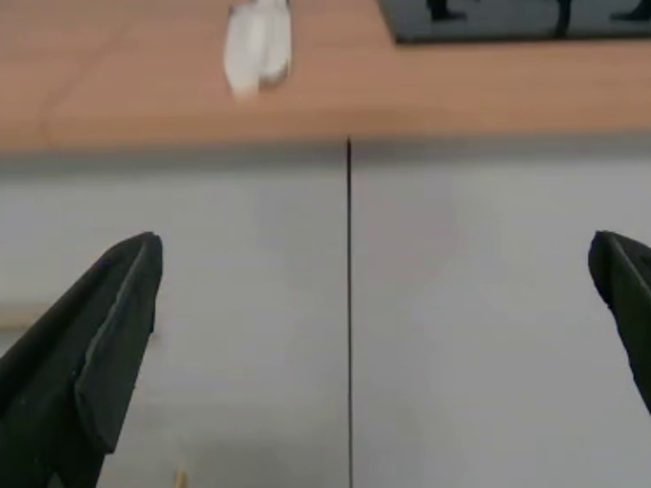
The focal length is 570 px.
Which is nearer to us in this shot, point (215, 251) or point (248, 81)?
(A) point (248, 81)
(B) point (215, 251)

(A) point (248, 81)

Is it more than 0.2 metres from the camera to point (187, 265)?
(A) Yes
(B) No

(A) Yes

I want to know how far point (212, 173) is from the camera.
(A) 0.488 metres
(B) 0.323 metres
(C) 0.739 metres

(B) 0.323 metres

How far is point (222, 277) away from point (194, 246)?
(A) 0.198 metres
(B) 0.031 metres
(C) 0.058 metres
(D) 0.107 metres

(B) 0.031 metres

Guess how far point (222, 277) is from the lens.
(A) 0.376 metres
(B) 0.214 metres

(A) 0.376 metres

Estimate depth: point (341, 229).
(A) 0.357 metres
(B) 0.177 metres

(A) 0.357 metres

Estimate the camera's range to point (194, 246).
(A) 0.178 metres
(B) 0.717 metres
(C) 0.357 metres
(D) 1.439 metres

(C) 0.357 metres

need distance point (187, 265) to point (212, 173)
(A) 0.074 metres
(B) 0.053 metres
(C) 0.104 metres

(A) 0.074 metres

